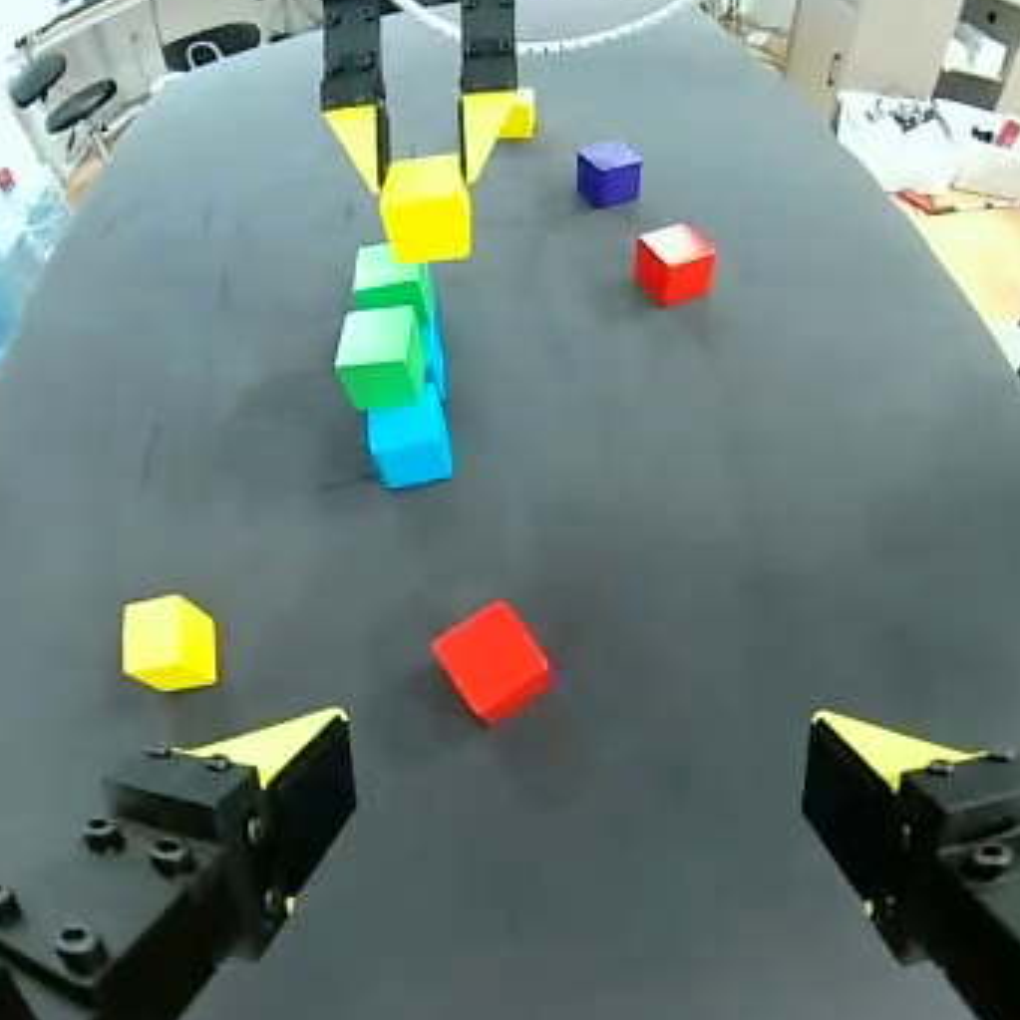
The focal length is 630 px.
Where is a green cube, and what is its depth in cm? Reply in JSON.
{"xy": [378, 357], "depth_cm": 23.0}
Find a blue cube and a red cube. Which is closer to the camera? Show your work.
Blue cube: pixel (411, 447), depth ~ 24.8 cm
Red cube: pixel (492, 656), depth ~ 20.5 cm
Depths: 20.5 < 24.8
Answer: red cube
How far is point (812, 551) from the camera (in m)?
0.256
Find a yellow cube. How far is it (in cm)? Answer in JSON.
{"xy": [166, 629], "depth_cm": 20.5}
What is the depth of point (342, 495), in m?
0.268
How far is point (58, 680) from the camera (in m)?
0.217
